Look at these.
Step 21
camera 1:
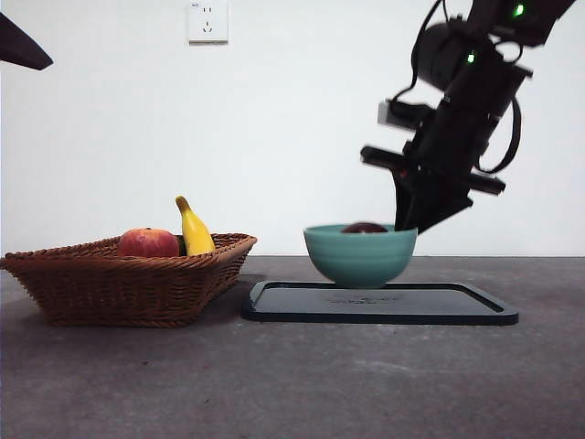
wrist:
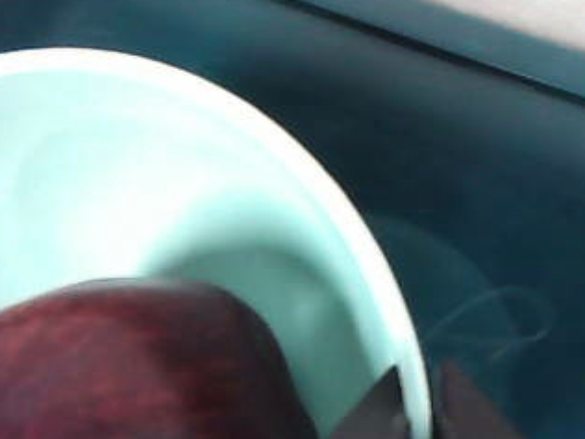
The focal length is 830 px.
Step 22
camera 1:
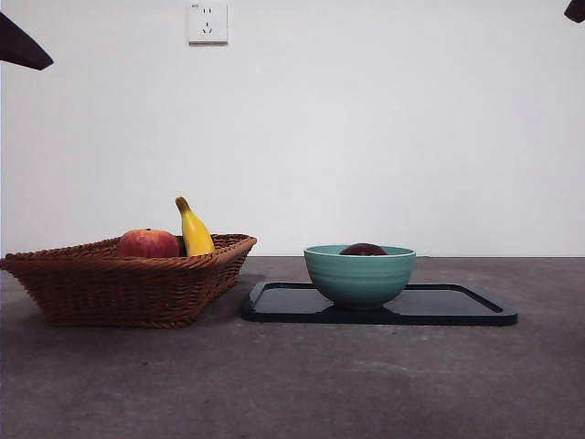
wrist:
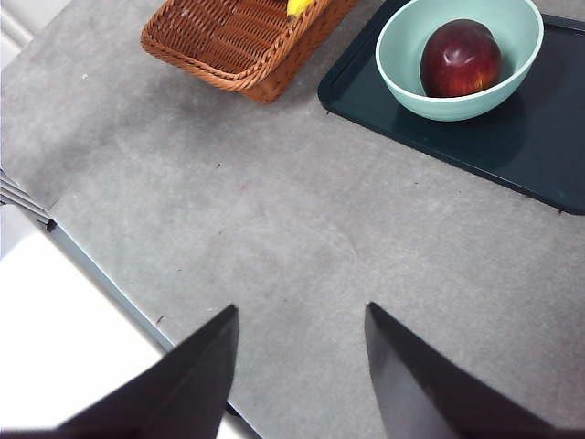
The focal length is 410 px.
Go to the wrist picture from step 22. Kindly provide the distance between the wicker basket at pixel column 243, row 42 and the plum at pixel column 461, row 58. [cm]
26.6

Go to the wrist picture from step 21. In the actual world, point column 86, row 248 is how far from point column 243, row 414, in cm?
5.9

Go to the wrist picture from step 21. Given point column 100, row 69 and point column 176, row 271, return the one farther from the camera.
point column 176, row 271

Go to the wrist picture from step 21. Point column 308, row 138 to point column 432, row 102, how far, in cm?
3.2

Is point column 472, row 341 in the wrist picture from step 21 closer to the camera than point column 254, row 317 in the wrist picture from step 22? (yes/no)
Yes.

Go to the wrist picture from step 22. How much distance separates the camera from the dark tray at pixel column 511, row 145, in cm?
32.4

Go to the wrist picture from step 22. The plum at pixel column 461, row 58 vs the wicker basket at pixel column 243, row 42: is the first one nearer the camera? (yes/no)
Yes.

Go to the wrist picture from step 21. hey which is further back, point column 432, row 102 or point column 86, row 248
point column 432, row 102

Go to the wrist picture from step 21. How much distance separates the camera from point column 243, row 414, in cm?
12.7

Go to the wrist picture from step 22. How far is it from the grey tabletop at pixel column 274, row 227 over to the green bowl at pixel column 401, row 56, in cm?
18.6

